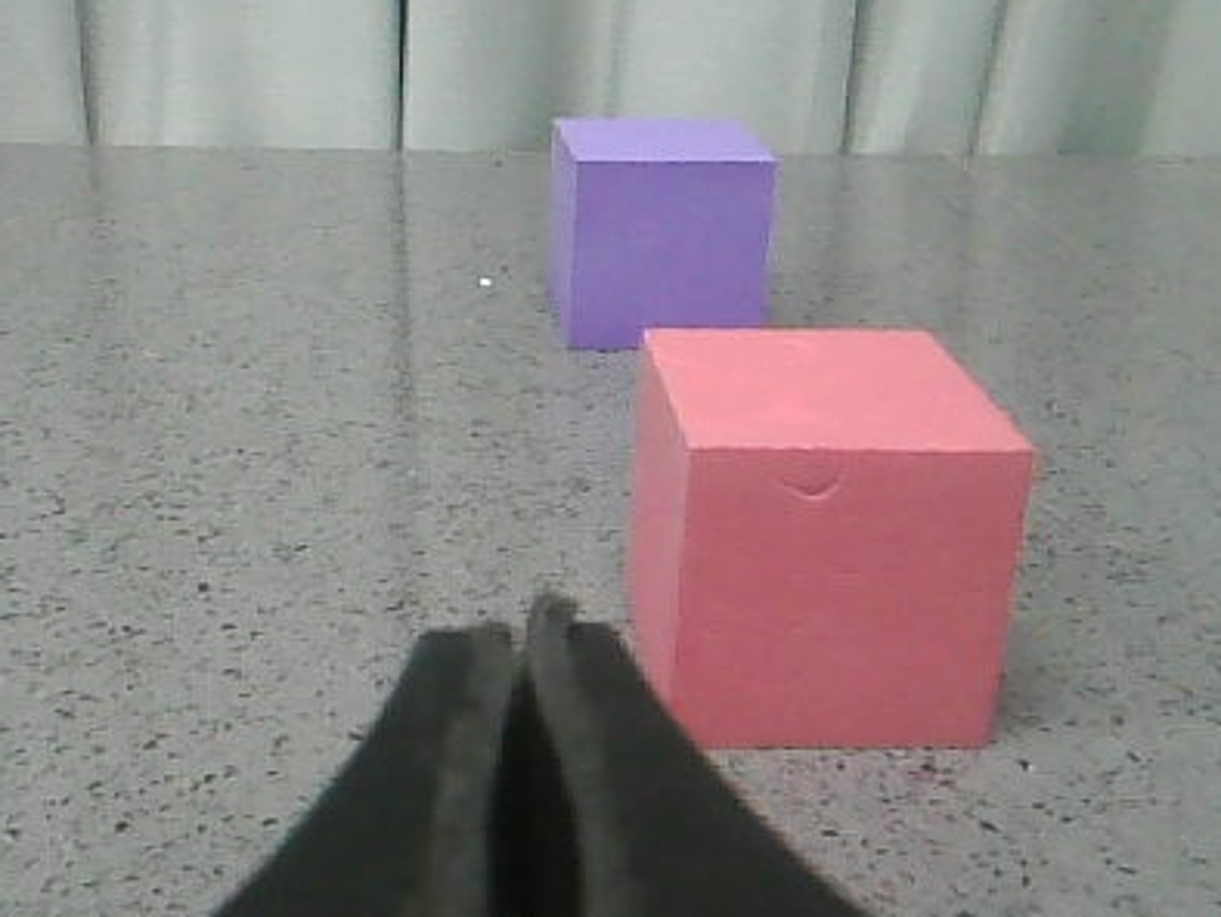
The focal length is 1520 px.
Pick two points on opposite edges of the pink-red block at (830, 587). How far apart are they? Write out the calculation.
Physical size ≈ 8.1 cm
Edges: (829, 743), (834, 331)
Size in the image = √((834 − 829)² + (743 − 331)²) = 412 px
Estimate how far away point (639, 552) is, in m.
0.312
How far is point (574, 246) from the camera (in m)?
0.458
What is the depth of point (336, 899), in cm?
7.8
